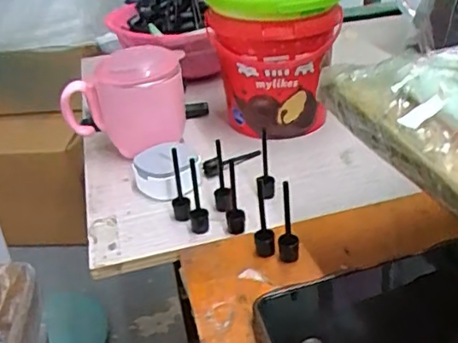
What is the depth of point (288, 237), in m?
0.386
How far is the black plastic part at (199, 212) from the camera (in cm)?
43.6
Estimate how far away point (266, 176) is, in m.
0.468
